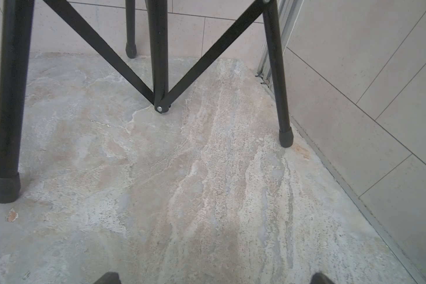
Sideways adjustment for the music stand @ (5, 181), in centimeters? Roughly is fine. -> 17 to the left
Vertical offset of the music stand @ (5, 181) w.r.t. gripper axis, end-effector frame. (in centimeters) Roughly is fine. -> 1 up
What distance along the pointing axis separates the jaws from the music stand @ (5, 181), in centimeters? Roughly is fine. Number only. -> 7
